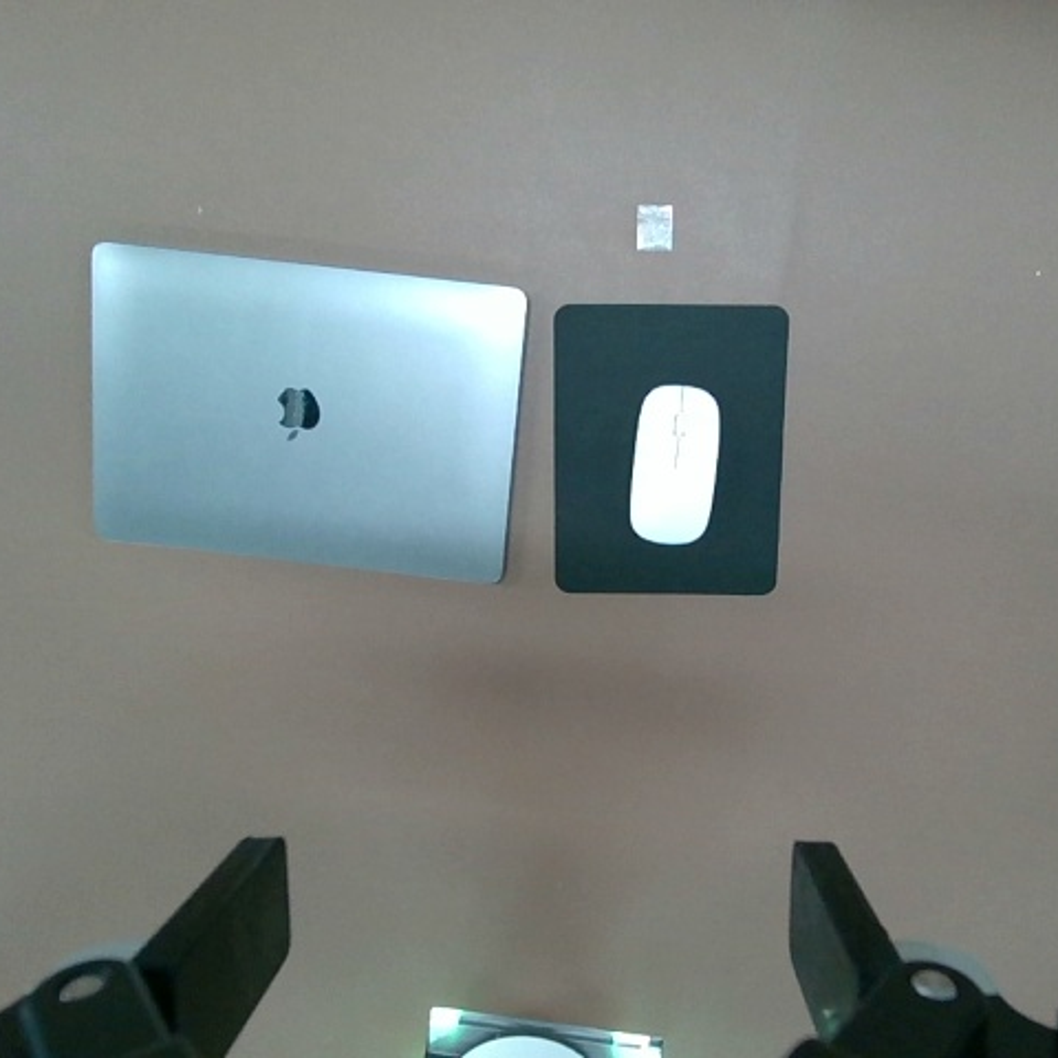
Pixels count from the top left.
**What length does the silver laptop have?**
30.3 cm

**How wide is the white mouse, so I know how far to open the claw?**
5.9 cm

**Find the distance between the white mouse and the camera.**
60.8 cm

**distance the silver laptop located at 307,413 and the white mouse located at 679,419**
26.4 cm

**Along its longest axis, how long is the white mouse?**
11.4 cm

